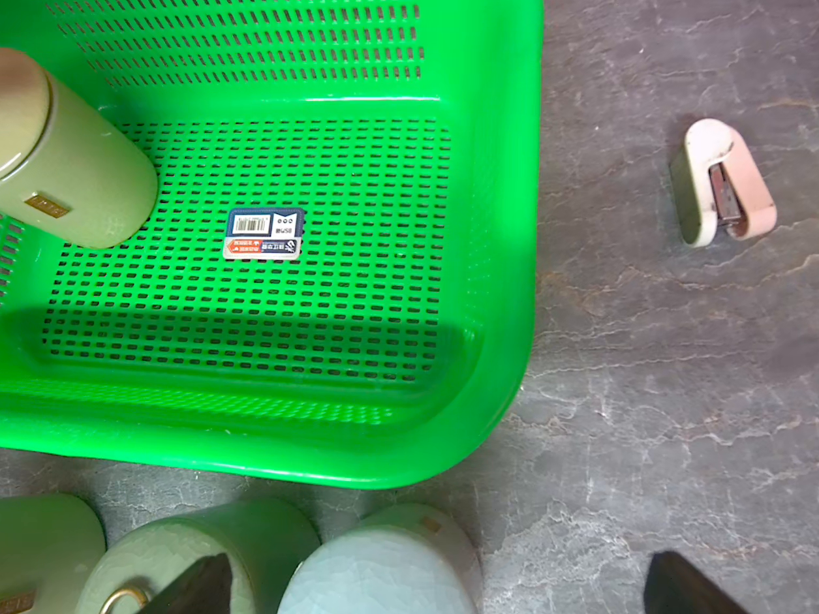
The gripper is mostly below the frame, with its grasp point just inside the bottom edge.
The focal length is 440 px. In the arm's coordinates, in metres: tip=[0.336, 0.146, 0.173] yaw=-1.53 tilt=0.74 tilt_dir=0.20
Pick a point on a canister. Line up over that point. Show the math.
Canister: pixel (35, 153)
Where the gripper would land: (474, 507)
Error right in the image ≈ -0.228 m
Error up in the image ≈ 0.172 m
Image right, in the arm's axes = (cos(yaw), sin(yaw)) = (cos(-1.53), sin(-1.53)) = (0.041, -0.999)
Image up, in the arm's axes = (-sin(yaw), cos(yaw)) = (0.999, 0.041)
Move = error right * image right + error up * image up = -0.228 * (0.041, -0.999) + 0.172 * (0.999, 0.041) = (0.162, 0.235) m
Target = tip + move = (0.336, 0.146) + (0.162, 0.235) = (0.498, 0.381) m
Length of the move = sqrt(0.162^2 + 0.235^2) = 0.285 m
Lined up to begin with (within 0.02 m)? 0.285 >= 0.02, so no
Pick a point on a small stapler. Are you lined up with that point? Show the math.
Small stapler: pixel (721, 182)
Where the gripper would land: (474, 507)
Error right in the image ≈ 0.145 m
Error up in the image ≈ 0.169 m
Image right, in the arm's axes = (cos(yaw), sin(yaw)) = (cos(-1.53), sin(-1.53)) = (0.041, -0.999)
Image up, in the arm's axes = (-sin(yaw), cos(yaw)) = (0.999, 0.041)
Move = error right * image right + error up * image up = 0.145 * (0.041, -0.999) + 0.169 * (0.999, 0.041) = (0.175, -0.138) m
Target = tip + move = (0.336, 0.146) + (0.175, -0.138) = (0.511, 0.008) m
Length of the move = sqrt(0.175^2 + (-0.138)^2) = 0.223 m
Lined up (within 0.02 m)? 0.223 >= 0.02, so no
